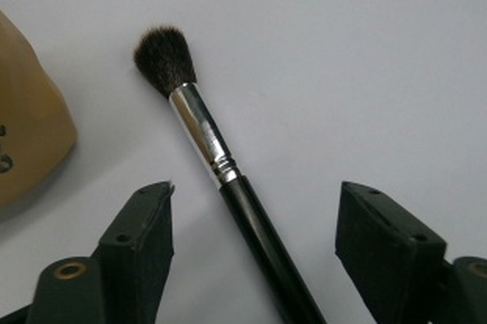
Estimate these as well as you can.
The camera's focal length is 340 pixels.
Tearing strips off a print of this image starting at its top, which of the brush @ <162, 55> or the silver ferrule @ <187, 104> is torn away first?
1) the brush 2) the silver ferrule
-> 1
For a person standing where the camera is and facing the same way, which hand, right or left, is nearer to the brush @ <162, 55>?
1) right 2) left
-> 2
